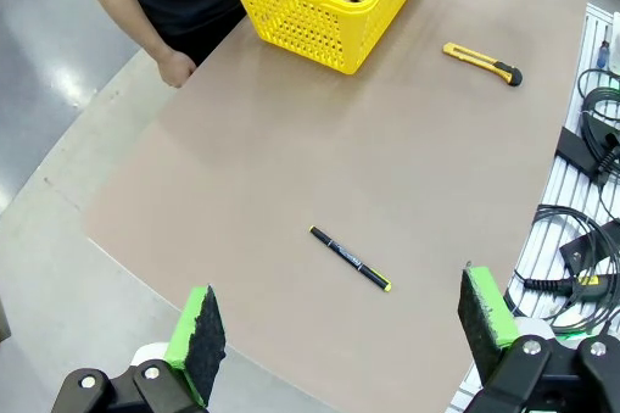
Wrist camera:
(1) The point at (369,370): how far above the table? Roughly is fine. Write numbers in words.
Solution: Zero centimetres
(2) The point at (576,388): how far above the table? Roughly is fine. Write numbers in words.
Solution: Forty-seven centimetres
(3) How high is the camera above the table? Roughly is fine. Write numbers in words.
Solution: Fifty-seven centimetres
